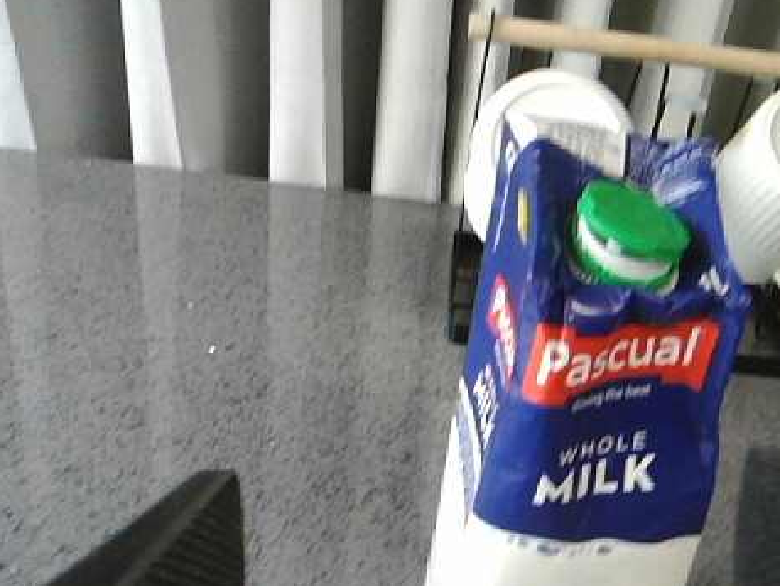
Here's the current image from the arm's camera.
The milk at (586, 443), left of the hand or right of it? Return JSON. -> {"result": "right"}
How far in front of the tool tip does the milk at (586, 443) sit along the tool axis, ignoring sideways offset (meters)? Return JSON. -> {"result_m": 0.094}
